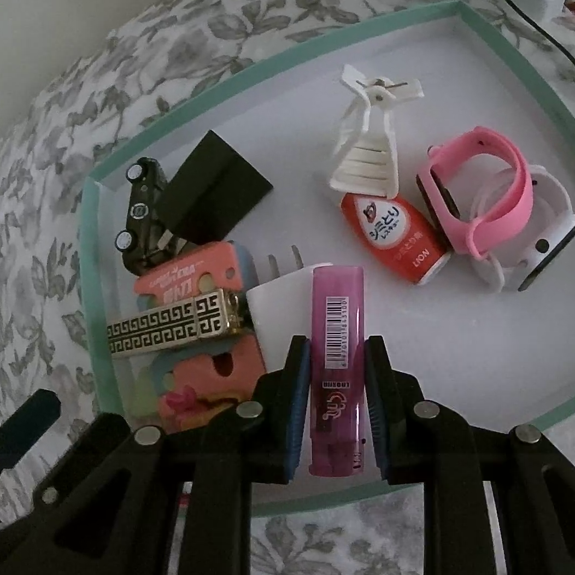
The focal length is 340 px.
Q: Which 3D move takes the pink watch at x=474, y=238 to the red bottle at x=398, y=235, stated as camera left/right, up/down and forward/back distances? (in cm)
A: 2.5 cm left, then 0.2 cm up, then 2.2 cm forward.
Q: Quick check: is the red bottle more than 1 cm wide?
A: Yes.
